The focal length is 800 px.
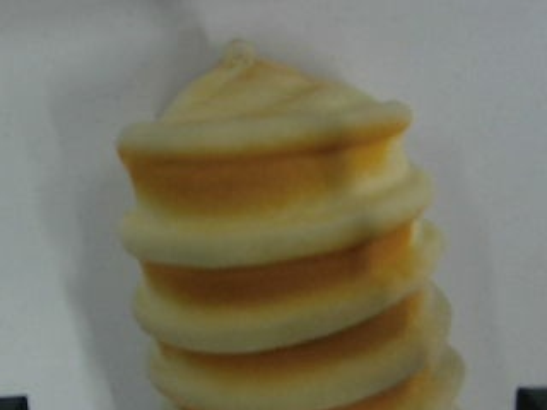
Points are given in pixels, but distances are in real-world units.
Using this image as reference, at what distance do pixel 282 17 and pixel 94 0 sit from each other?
0.040m

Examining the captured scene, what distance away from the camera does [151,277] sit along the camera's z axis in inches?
6.22

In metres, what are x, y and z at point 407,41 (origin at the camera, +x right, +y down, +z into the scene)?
(0.030, -0.036, 0.176)

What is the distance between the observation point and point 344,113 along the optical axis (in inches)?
5.75

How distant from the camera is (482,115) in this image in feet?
0.608

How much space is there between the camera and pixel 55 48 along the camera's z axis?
0.541ft

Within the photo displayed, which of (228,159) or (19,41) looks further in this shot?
(19,41)

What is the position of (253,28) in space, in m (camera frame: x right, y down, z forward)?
(-0.004, -0.038, 0.169)

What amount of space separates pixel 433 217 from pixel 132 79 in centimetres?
7.9

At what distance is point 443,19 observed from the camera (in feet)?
0.573

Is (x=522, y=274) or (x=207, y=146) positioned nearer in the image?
(x=207, y=146)

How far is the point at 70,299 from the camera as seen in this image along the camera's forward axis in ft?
0.623

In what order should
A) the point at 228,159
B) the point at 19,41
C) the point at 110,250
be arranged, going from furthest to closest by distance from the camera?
the point at 110,250, the point at 19,41, the point at 228,159

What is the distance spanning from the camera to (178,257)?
5.84 inches

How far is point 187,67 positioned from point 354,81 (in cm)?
3.7

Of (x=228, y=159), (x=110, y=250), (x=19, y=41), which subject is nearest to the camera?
(x=228, y=159)

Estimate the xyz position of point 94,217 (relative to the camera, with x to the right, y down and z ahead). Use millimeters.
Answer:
(-41, 3, 182)

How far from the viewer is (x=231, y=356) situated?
6.13 inches

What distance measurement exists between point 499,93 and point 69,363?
12.1 cm

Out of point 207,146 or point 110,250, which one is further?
point 110,250

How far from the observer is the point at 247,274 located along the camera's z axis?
14.8 cm

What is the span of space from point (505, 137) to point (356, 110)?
0.183ft

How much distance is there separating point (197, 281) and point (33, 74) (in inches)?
2.31
